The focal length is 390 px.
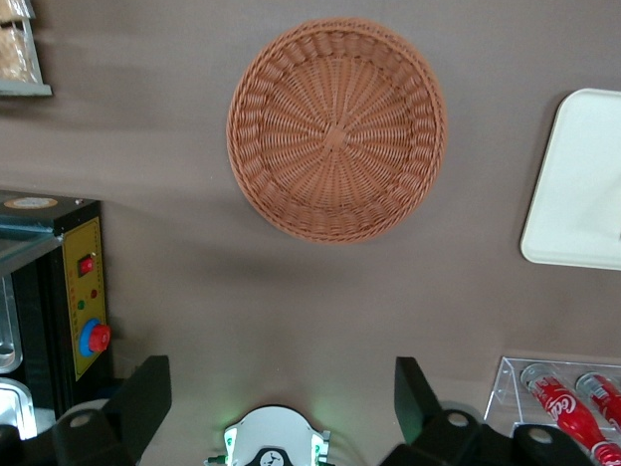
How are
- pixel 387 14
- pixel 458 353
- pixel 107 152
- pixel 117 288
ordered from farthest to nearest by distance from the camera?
pixel 458 353, pixel 117 288, pixel 107 152, pixel 387 14

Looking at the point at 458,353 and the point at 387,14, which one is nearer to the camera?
the point at 387,14

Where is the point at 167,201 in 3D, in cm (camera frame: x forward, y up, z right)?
(59.9, 4.8, -22.1)

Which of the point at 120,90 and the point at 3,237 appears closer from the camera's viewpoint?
the point at 3,237

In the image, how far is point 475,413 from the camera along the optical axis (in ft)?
2.370

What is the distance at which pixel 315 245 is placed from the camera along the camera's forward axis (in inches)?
24.45

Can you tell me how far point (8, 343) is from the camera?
52.3 centimetres

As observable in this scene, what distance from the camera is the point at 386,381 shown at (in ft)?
2.297

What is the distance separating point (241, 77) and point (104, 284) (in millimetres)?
401

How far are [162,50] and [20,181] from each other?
0.299 metres

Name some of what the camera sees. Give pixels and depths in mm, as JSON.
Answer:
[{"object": "basket", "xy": [335, 144], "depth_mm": 563}, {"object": "tray", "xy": [581, 185], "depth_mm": 591}]

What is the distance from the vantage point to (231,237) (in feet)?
2.023

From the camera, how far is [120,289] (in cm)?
64.2

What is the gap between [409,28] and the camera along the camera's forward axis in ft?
1.732

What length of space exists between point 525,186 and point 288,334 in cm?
45.4

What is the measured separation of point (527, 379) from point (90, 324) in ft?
2.446

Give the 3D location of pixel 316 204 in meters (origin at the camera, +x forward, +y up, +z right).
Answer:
(0.587, 0.043, 0.010)

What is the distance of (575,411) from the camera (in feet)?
1.905
